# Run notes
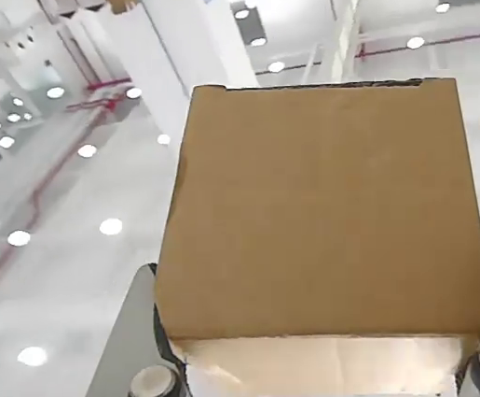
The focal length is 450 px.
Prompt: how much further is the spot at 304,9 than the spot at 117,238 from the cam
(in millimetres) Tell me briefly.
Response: 1650 millimeters behind.

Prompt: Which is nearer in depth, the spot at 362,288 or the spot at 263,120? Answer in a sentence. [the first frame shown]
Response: The spot at 362,288 is in front.

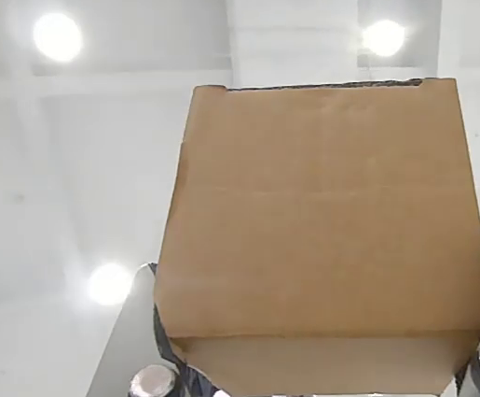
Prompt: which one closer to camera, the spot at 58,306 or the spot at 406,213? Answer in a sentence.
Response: The spot at 406,213 is closer.

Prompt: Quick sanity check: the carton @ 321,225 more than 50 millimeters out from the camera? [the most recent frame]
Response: Yep.

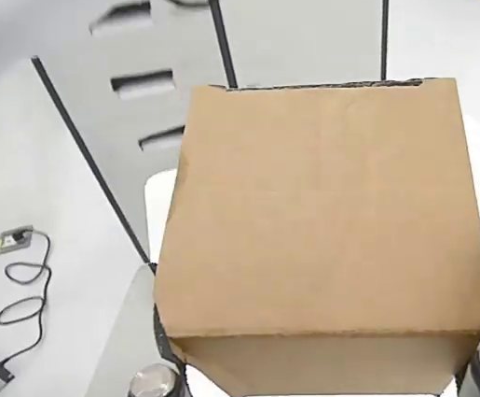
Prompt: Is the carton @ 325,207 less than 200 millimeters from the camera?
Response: Yep.

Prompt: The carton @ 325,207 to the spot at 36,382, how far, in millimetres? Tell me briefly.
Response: ~1531 millimeters

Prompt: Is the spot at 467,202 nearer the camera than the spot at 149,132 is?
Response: Yep.

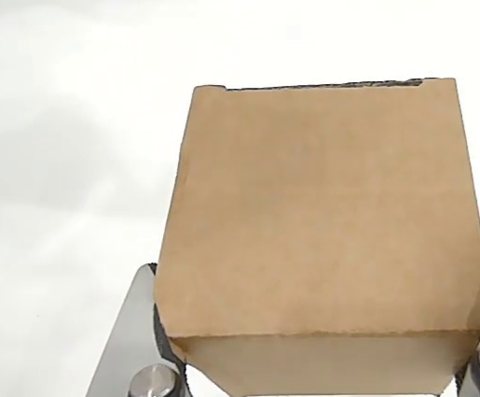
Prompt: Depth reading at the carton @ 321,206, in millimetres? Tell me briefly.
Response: 112 millimeters from the camera.

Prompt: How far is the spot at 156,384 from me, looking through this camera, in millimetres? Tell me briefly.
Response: Approximately 89 millimeters.

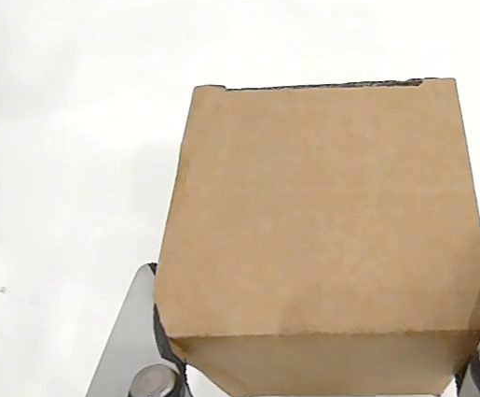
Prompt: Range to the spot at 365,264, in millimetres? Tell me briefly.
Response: Depth: 101 millimeters.

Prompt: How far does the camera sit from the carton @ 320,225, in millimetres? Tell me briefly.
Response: Roughly 110 millimeters from the viewpoint.

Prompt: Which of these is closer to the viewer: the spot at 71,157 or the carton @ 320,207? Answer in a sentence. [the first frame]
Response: It looks like the carton @ 320,207 is nearer.

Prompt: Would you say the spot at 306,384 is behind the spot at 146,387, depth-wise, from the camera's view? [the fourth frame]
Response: Yep.

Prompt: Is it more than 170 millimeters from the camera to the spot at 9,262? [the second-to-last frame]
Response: Yep.

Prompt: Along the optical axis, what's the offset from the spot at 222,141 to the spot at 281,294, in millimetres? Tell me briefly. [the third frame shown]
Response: -29 millimeters, approximately.

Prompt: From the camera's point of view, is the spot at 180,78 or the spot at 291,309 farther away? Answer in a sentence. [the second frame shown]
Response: The spot at 180,78, it's more distant.

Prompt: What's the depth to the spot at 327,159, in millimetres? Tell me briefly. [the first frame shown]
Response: Approximately 117 millimeters.

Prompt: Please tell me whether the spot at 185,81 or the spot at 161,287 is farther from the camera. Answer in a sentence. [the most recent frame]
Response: That would be the spot at 185,81.

